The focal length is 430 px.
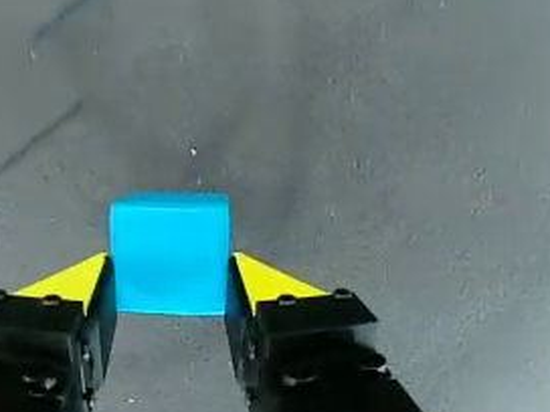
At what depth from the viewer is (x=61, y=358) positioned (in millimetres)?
68

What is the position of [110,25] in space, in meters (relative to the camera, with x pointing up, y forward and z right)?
(0.065, 0.137, -0.059)

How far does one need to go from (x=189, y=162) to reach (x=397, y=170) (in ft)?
0.255

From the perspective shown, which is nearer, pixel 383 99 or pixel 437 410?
pixel 383 99

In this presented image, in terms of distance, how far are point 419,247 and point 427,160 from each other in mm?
34

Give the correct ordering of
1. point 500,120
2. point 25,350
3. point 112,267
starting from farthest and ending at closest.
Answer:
point 500,120 > point 112,267 > point 25,350

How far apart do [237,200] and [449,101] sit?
9.1cm

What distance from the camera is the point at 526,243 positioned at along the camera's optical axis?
173 millimetres

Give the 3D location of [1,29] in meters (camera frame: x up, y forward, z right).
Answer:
(0.066, 0.131, -0.106)

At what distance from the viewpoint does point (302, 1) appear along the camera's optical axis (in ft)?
0.473

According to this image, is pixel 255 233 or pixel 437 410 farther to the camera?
pixel 437 410

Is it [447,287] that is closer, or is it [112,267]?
[112,267]

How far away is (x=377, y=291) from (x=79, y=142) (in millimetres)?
126

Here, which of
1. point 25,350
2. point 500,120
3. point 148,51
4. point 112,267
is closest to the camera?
point 25,350

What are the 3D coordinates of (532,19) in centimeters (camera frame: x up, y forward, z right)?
(7.4, 15.8, 12.4)

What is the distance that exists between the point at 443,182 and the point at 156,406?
0.476 ft

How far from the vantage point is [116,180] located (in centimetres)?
14.6

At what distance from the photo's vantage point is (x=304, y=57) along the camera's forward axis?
148 millimetres

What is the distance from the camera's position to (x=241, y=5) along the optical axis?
0.465 feet

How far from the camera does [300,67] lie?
0.148 m

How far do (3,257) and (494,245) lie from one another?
202mm

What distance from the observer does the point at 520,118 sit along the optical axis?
0.163 m

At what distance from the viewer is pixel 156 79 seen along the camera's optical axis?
0.467 feet
